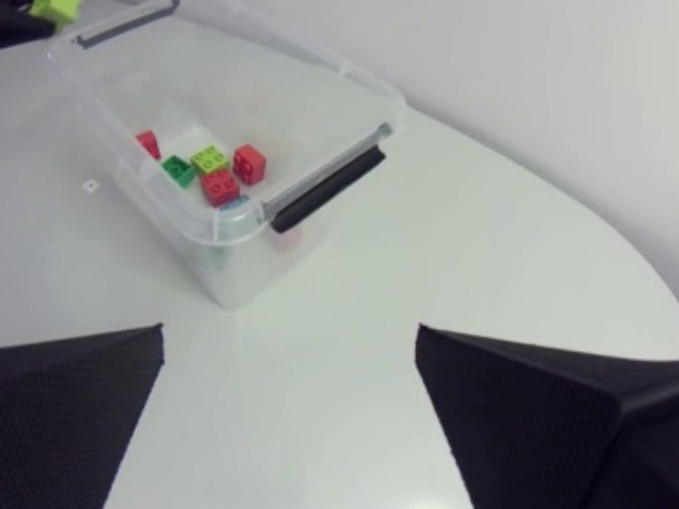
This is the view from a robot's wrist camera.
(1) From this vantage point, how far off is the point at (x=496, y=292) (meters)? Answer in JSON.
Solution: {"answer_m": 0.44}
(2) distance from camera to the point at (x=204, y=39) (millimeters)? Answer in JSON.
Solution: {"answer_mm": 382}
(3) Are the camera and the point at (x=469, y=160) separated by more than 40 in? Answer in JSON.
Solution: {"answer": false}
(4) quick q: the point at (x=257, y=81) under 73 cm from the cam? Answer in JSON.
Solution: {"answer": true}
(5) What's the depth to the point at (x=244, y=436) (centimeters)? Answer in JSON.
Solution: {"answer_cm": 31}
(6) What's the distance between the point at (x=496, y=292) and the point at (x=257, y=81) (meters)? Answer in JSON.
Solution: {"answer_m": 0.33}
